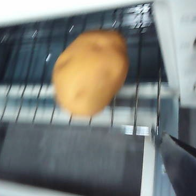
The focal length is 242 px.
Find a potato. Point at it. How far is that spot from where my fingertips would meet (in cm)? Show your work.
Where the fingertips would meet: pixel (76, 138), depth: about 13.4 cm
Potato: pixel (90, 71), depth: about 19.5 cm
Forward = object depth - fingertip depth = 19.5 - 13.4 = 6.1 cm
Right of the fingertips: about 1.1 cm
Down from the fingertips: about -4.2 cm
Distance = sqrt(forward^2 + right^2 + down^2) = sqrt(6.1^2 + 1.1^2 + (-4.2)^2) = 7.5 cm
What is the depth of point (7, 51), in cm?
40.1
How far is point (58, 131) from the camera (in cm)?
34.4
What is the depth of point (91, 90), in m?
0.20
